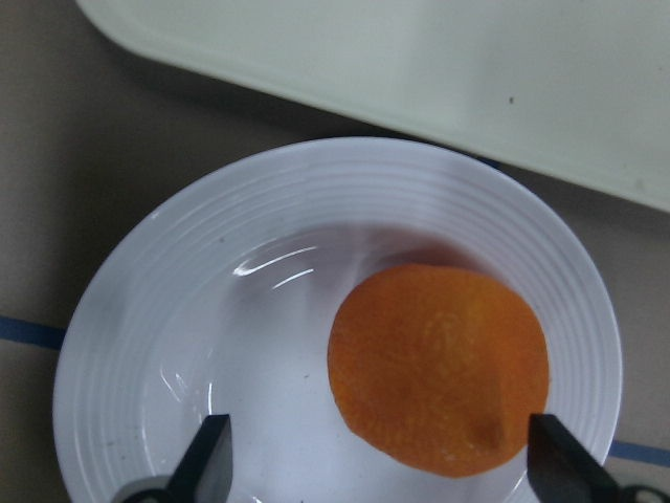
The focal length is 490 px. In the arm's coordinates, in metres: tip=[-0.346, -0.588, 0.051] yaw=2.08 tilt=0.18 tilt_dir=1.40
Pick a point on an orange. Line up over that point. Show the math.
Orange: pixel (440, 367)
Spot straight below the gripper: (374, 425)
Offset right in the image ≈ 0.020 m
Offset up in the image ≈ 0.022 m
Image right, in the arm's axes = (cos(yaw), sin(yaw)) = (cos(2.08), sin(2.08)) = (-0.487, 0.873)
Image up, in the arm's axes = (-sin(yaw), cos(yaw)) = (-0.873, -0.487)
Move = offset right · image right + offset up · image up = 0.020 · (-0.487, 0.873) + 0.022 · (-0.873, -0.487) = (-0.029, 0.007) m
Goal = tip + move = (-0.346, -0.588) + (-0.029, 0.007) = (-0.375, -0.581) m
Distance to move = √((-0.029)² + 0.007²) = 0.030 m
Lined up already (within 0.02 m)? 0.030 ≥ 0.02, so no
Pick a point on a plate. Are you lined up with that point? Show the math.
Plate: pixel (158, 315)
Spot straight below the gripper: (374, 425)
Offset right in the image ≈ -0.073 m
Offset up in the image ≈ 0.034 m
Image right, in the arm's axes = (cos(yaw), sin(yaw)) = (cos(2.08), sin(2.08)) = (-0.487, 0.873)
Image up, in the arm's axes = (-sin(yaw), cos(yaw)) = (-0.873, -0.487)
Move = offset right · image right + offset up · image up = -0.073 · (-0.487, 0.873) + 0.034 · (-0.873, -0.487) = (0.006, -0.080) m
Goal = tip + move = (-0.346, -0.588) + (0.006, -0.080) = (-0.340, -0.668) m
Distance to move = √(0.006² + (-0.080)²) = 0.080 m
Lined up (within 0.02 m)? 0.080 ≥ 0.02, so no
